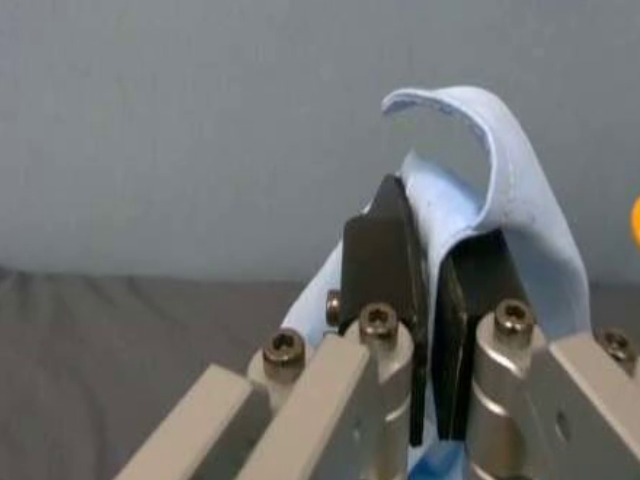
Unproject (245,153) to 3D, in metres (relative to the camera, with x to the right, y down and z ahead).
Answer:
(-0.085, -0.075, 0.552)

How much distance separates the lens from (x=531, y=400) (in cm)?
8.4

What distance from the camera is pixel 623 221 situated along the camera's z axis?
61.9 centimetres

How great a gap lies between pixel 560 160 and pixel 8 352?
2.084 feet

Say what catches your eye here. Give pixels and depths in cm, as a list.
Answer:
- blue cloth (450,216): 11.7 cm

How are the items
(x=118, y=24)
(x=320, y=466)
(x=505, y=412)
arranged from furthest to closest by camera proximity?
(x=118, y=24) → (x=505, y=412) → (x=320, y=466)

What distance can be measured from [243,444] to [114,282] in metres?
0.559

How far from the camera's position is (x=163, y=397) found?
18.44 inches

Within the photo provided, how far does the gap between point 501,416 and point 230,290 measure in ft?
1.724

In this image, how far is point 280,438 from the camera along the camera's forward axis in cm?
6.8

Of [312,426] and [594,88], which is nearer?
[312,426]

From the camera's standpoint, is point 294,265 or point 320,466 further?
point 294,265

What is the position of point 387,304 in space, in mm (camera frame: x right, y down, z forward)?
(15, 10, 101)

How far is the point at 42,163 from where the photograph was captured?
0.545m

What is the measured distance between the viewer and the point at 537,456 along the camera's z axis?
0.277 ft

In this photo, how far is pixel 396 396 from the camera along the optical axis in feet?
0.304

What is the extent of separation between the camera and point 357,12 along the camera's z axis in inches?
19.27
